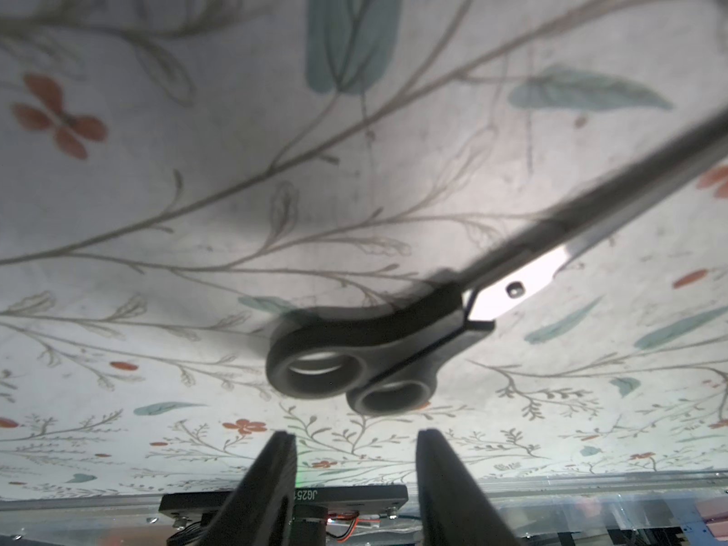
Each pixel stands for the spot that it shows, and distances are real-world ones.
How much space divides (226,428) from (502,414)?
0.136 meters

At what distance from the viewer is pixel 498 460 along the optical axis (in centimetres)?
21.8

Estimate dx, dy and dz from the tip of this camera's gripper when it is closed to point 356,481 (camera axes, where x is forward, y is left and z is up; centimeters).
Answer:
(14.1, 0.3, -10.0)

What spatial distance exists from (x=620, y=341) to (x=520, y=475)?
199mm

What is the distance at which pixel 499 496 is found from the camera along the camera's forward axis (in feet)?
0.993

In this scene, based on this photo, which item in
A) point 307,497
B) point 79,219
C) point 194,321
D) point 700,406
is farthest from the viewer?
point 307,497

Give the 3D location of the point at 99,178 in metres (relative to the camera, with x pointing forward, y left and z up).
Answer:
(0.055, 0.049, 0.017)

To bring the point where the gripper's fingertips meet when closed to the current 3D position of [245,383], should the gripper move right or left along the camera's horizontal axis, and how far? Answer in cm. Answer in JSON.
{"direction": "left", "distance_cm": 4.2}

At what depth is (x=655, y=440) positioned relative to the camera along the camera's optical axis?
0.209 m

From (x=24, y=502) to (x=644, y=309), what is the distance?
1.279 ft

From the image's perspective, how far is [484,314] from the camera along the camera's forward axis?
8.4cm

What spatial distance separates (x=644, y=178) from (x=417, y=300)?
55 millimetres

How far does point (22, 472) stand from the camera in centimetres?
16.8

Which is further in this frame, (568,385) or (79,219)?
(568,385)

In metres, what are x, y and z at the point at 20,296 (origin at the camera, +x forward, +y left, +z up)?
(0.074, 0.087, -0.006)

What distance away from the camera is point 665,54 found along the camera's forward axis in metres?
0.049

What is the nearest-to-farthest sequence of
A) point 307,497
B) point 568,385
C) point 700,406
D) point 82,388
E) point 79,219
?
point 79,219
point 82,388
point 568,385
point 700,406
point 307,497

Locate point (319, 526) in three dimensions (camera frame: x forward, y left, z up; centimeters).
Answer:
(24.6, 3.7, -19.2)

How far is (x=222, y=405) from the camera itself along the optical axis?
0.126m

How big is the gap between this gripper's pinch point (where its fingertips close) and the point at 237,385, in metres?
0.050

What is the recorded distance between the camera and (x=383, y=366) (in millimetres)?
95

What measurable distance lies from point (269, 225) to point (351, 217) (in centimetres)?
1.8

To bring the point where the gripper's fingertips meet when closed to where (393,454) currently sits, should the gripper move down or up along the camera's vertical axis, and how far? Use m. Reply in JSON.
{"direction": "down", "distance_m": 0.057}

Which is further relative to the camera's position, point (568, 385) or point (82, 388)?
point (568, 385)

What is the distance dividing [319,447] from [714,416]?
22.6 centimetres

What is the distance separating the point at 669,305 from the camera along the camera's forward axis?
0.323ft

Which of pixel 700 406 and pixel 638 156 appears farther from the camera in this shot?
pixel 700 406
